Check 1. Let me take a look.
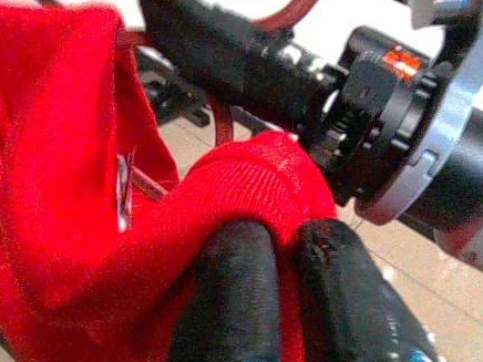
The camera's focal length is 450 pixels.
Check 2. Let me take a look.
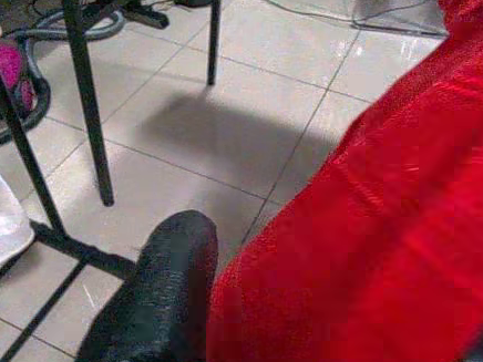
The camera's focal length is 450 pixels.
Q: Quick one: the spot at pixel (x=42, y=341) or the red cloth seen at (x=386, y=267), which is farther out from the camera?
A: The spot at pixel (x=42, y=341)
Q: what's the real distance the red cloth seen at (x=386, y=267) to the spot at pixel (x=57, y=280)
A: About 97.2 cm
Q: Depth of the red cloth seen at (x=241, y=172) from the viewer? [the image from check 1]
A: About 9.1 cm
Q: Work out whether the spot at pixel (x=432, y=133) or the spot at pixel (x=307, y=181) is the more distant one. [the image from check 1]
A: The spot at pixel (x=432, y=133)
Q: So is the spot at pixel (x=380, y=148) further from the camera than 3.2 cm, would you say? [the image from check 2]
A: Yes
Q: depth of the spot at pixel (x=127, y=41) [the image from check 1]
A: About 15.9 cm
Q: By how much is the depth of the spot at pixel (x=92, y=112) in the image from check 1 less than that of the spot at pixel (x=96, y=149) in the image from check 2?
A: 78.2 cm
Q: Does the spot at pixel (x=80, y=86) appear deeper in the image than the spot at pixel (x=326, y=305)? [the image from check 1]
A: Yes
